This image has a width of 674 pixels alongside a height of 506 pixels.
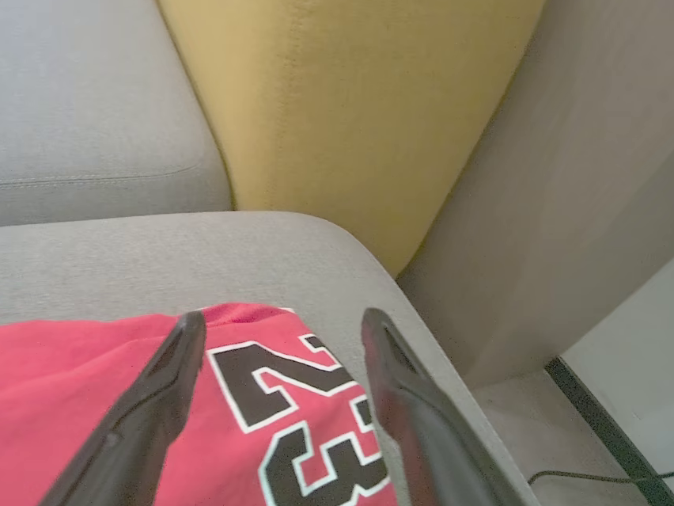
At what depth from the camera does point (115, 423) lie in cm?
6.3

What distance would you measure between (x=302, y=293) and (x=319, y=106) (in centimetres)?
20.7

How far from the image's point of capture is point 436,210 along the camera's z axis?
58.8 cm

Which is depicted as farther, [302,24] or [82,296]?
[302,24]

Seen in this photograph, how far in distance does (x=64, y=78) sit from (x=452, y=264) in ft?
2.138

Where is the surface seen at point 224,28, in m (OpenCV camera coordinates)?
(-0.150, -0.298, 0.525)

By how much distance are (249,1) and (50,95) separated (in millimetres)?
295

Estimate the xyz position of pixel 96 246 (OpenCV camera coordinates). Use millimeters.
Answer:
(-201, -7, 303)

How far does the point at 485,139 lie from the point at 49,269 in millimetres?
515

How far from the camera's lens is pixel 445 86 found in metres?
0.447

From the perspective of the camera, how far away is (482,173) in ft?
1.858

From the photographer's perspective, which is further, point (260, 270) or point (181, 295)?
point (260, 270)

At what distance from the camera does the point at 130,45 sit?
693 mm

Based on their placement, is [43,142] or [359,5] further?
[43,142]

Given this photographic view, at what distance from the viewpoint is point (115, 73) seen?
582 mm

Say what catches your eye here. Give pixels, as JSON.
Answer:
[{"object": "number", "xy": [284, 382]}]

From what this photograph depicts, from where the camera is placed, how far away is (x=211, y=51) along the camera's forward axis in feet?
1.938

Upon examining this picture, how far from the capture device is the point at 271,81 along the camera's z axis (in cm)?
42.4
